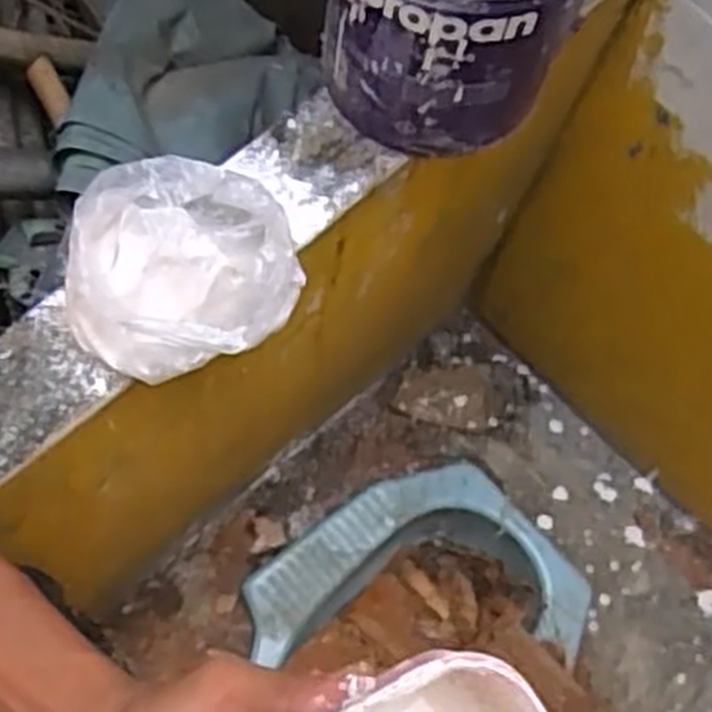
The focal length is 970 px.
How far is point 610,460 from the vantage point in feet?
4.792

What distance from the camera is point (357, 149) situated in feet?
2.514

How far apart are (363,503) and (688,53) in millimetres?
708

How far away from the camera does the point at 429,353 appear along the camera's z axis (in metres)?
1.462

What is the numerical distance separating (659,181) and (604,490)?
562mm

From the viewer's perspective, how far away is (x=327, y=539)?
1.336 m

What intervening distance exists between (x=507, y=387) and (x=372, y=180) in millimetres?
768

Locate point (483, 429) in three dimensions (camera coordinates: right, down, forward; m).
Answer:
(0.174, 0.104, 1.443)

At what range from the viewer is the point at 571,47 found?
96.1cm

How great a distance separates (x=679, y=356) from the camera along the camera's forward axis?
1.212 metres

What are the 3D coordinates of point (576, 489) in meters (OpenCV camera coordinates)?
(0.301, 0.186, 1.437)

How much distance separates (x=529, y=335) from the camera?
56.35 inches

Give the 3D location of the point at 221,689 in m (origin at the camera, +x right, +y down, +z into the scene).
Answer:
(-0.051, 0.122, 0.356)

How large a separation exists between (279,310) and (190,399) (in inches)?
7.91

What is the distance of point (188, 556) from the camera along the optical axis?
1.328 m

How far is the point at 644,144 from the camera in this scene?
0.999 metres
